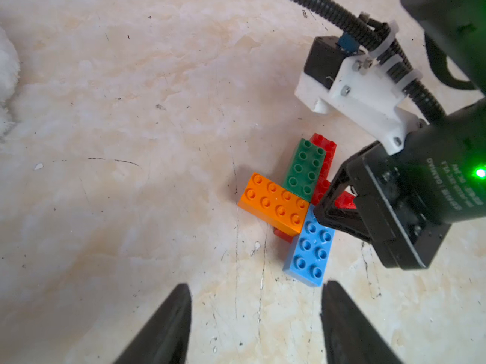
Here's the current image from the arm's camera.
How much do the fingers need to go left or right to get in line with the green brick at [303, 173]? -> right: 5.0 centimeters
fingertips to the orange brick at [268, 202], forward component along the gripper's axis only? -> 13.1 centimeters
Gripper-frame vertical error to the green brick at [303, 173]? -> down: 4.8 centimeters
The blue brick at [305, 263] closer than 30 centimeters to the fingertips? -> yes
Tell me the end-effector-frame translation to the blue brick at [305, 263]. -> right: 4.5 centimeters; down: 9.2 centimeters; forward: 9.4 centimeters
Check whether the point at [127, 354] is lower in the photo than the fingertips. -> yes
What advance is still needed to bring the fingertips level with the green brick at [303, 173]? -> 16.3 centimeters
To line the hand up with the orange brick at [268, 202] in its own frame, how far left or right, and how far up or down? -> right: 1.3 centimeters; down: 5.7 centimeters
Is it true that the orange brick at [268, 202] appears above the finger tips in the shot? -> yes
